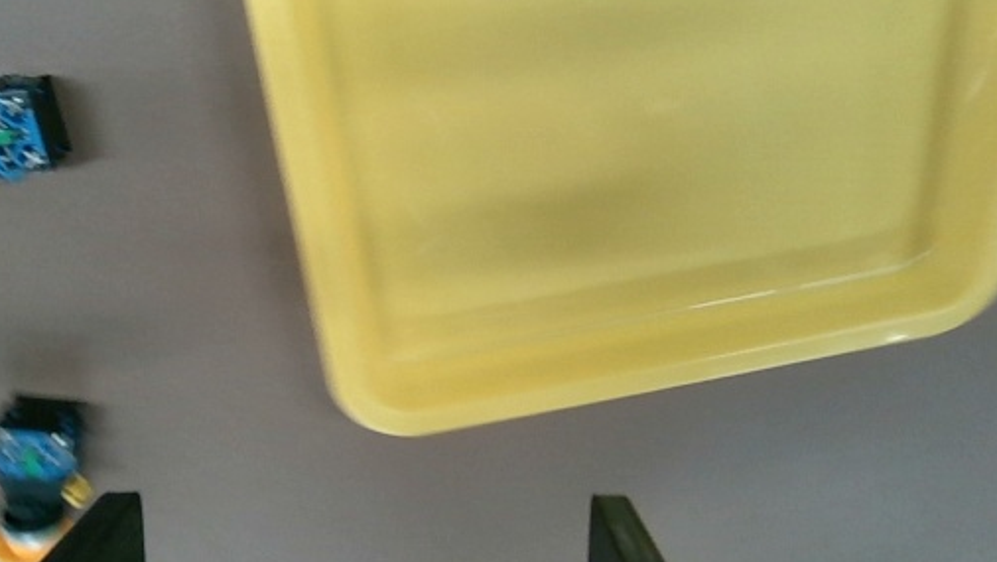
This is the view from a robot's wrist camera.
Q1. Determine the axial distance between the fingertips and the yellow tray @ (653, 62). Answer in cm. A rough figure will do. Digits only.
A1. 18

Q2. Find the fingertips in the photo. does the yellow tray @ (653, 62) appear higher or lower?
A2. higher

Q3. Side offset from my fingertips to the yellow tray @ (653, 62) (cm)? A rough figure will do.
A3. right by 11

